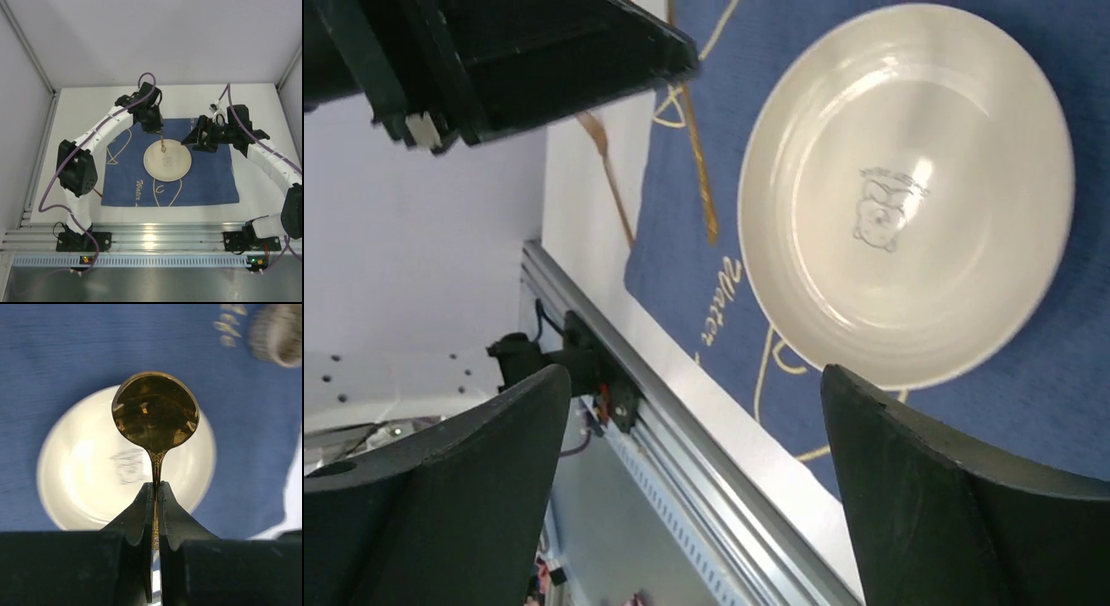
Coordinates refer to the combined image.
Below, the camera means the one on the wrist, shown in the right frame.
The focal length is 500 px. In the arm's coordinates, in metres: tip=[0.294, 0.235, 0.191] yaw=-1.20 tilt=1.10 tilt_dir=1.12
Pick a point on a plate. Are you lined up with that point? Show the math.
Plate: at (908, 190)
Spot straight below the gripper: (957, 317)
Gap right in the picture ≈ -0.033 m
Gap up in the picture ≈ 0.065 m
Picture right, in the arm's axes = (cos(yaw), sin(yaw)) = (cos(-1.20), sin(-1.20)) = (0.362, -0.932)
Picture up, in the arm's axes = (-sin(yaw), cos(yaw)) = (0.932, 0.362)
Move = gap right × picture right + gap up × picture up = -0.033 × (0.362, -0.932) + 0.065 × (0.932, 0.362) = (0.049, 0.054) m
New position = tip + move = (0.294, 0.235) + (0.049, 0.054) = (0.343, 0.289) m
Length of the move = √(0.049² + 0.054²) = 0.073 m
Lined up (within 0.02 m)? 0.073 ≥ 0.02, so no
